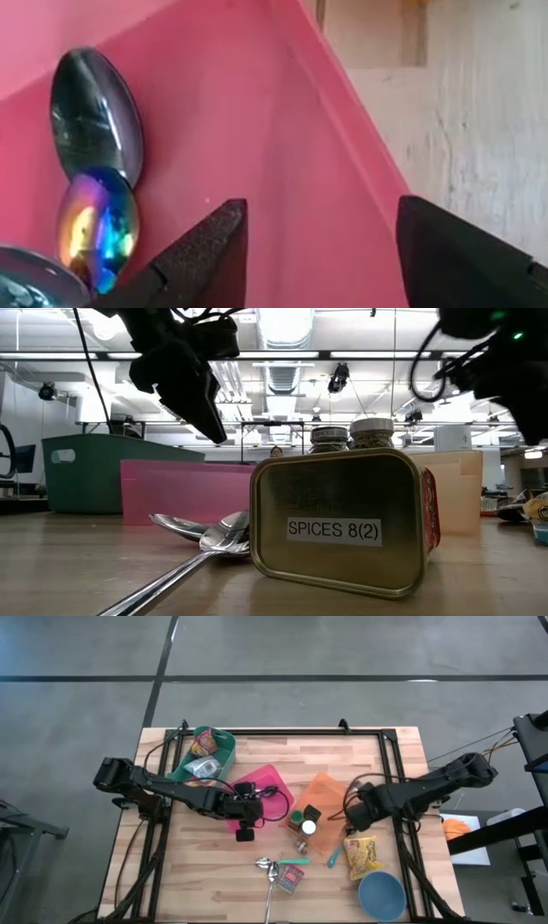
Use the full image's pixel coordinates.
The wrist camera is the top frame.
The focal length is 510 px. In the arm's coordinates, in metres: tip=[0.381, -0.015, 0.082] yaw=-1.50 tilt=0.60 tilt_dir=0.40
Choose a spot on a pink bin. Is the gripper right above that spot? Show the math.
Pink bin: at (286, 124)
Where the gripper would land: (355, 227)
Error right in the image ≈ -0.027 m
Error up in the image ≈ 0.043 m
Image right, in the arm's axes = (cos(yaw), sin(yaw)) = (cos(-1.50), sin(-1.50)) = (0.071, -0.997)
Image up, in the arm's axes = (-sin(yaw), cos(yaw)) = (0.997, 0.071)
Move = error right × image right + error up × image up = -0.027 × (0.071, -0.997) + 0.043 × (0.997, 0.071) = (0.041, 0.030) m
Target = tip + move = (0.381, -0.015) + (0.041, 0.030) = (0.422, 0.015) m
Distance to move = √(0.041² + 0.030²) = 0.051 m
Lined up (within 0.02 m)? 0.051 ≥ 0.02, so no
